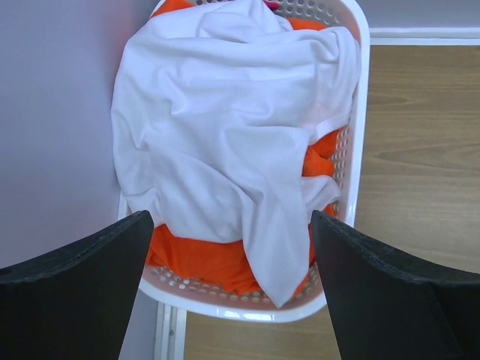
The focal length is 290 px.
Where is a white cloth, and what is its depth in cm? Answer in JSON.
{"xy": [226, 93], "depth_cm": 25.4}
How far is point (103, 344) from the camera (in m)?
0.099
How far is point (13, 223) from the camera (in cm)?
18.4
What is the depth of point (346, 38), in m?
0.268
